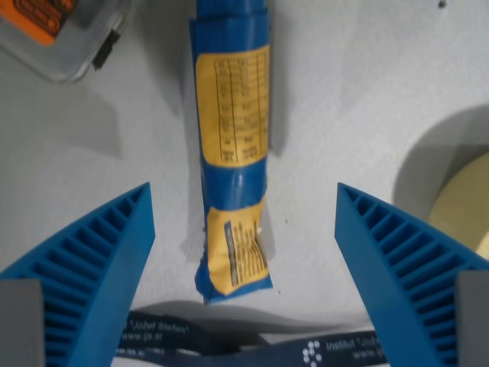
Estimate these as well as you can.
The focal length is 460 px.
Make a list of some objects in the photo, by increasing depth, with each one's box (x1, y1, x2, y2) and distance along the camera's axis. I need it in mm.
blue yellow wrapper tube: [190, 0, 272, 302], 183 mm
clear plastic case: [0, 0, 131, 82], 198 mm
pale yellow round object: [429, 154, 489, 258], 228 mm
dark blue lanyard: [116, 313, 387, 367], 269 mm

